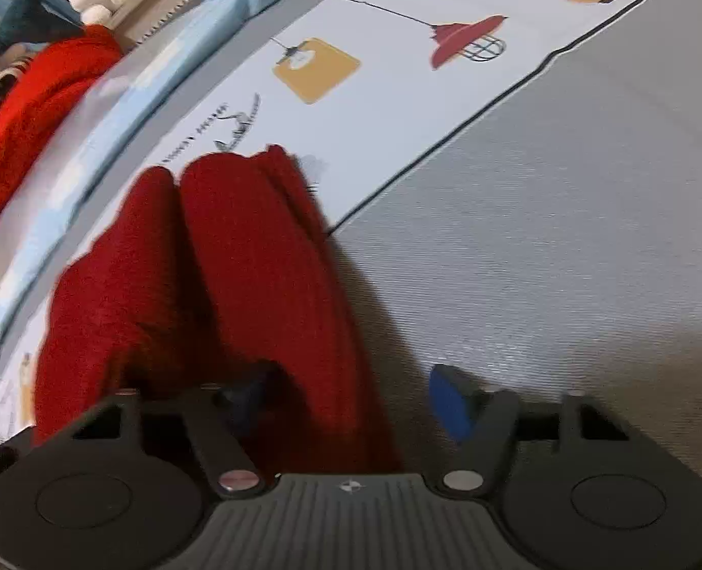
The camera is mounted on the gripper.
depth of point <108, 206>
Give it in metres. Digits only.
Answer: 0.447
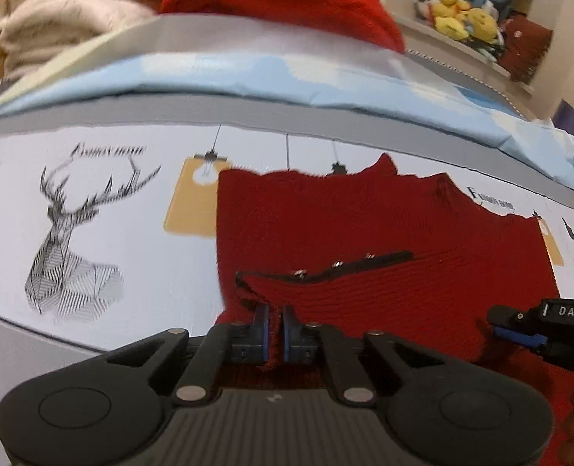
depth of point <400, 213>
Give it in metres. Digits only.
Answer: 0.296
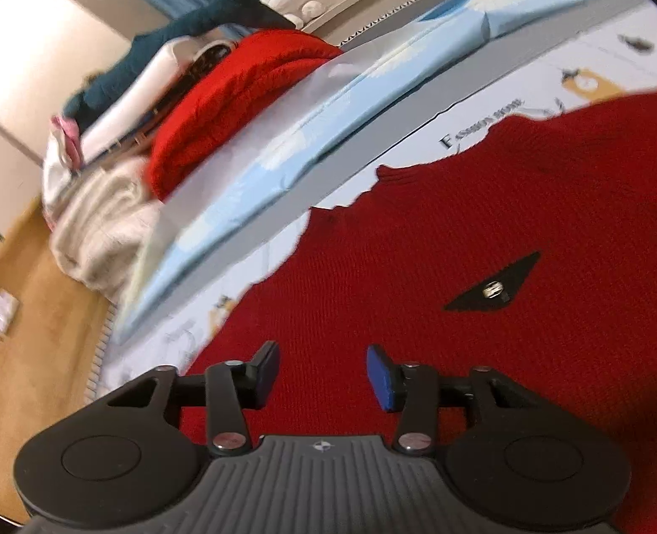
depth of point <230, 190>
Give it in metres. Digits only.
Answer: 0.688
